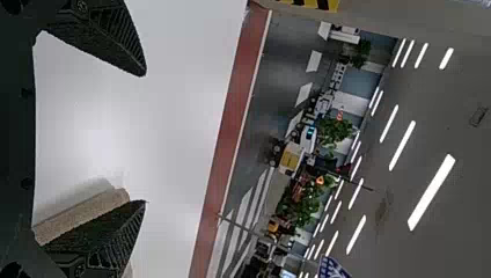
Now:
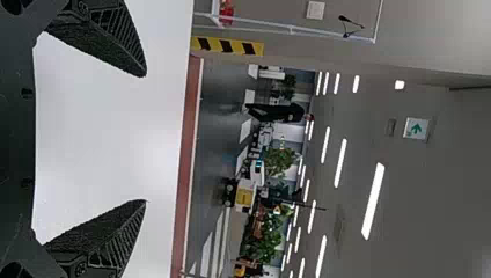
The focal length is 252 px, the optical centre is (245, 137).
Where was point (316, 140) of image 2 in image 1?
[380, 117]
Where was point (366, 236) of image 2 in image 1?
[411, 227]
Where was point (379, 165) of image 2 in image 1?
[449, 156]
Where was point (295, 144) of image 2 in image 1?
[355, 117]
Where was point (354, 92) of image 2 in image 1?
[441, 69]
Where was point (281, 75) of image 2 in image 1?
[356, 39]
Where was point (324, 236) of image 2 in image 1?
[364, 216]
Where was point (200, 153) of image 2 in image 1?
[254, 110]
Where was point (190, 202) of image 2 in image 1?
[236, 155]
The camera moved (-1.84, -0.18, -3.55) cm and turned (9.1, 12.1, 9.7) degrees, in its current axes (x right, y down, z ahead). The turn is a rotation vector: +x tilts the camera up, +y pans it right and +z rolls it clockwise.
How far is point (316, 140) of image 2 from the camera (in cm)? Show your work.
Match in image 1: (380, 117)
Lens distortion: small
Corrected for the turn = (380, 117) rotated by (-9.1, -12.1, -9.7) degrees = (316, 141)
Disparity in y = 141 - 140 = 1 px, too small to triangulate
Depth by eye ~ 977.5 cm
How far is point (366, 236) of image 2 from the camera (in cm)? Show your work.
Match in image 1: (411, 227)
Lens distortion: small
Corrected for the turn = (411, 227) rotated by (-9.1, -12.1, -9.7) degrees = (365, 237)
Disparity in x = 365 - 366 = -1 px, too small to triangulate
Depth by eye ~ 402.6 cm
